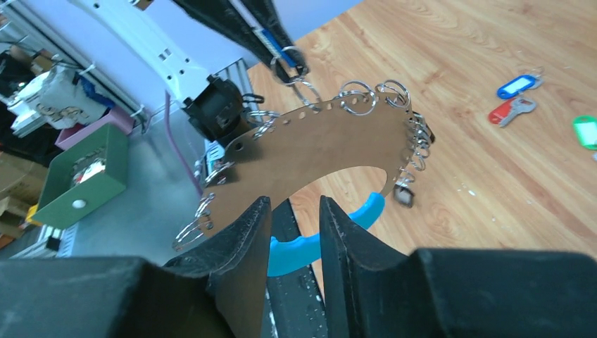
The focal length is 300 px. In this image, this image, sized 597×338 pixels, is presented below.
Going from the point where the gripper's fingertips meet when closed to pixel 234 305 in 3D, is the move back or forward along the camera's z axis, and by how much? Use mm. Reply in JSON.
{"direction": "back", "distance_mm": 84}

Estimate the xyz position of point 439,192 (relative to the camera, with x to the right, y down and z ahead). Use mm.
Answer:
(176, 31, 368)

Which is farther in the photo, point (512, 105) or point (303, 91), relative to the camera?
point (303, 91)

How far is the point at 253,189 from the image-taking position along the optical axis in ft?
0.544

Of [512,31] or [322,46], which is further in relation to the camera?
[322,46]

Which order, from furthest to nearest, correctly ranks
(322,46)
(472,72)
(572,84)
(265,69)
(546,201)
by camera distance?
(265,69) → (322,46) → (472,72) → (572,84) → (546,201)

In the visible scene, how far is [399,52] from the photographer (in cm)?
53.6

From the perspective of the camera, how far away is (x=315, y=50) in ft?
2.142

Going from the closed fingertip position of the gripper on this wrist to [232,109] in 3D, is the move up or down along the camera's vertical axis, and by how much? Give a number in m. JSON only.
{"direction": "up", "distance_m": 0.107}

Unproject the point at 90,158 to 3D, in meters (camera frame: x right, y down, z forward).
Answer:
(-0.524, -0.022, 0.764)

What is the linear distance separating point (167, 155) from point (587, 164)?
68.1 cm

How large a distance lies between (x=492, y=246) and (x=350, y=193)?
0.174m

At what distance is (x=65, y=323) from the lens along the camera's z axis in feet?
0.099

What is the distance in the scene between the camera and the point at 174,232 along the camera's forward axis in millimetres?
518

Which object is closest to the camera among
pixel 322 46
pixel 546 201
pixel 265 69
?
pixel 546 201

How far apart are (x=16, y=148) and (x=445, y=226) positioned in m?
1.757

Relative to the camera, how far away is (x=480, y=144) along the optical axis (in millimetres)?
380

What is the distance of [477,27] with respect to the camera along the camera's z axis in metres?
0.491

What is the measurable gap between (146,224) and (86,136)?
35.2cm

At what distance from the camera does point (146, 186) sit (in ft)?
2.048

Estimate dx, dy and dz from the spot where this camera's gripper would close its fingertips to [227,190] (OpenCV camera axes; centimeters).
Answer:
(-3.0, -0.6, 0.9)

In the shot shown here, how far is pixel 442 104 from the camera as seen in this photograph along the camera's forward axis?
43.7cm

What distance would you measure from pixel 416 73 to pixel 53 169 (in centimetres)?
84.3

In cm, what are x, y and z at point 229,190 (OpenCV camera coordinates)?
(-3.5, 1.2, 15.9)

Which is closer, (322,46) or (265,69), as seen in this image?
(322,46)

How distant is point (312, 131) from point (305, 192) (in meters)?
0.290

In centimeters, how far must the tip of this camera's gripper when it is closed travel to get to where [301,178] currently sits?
3.3
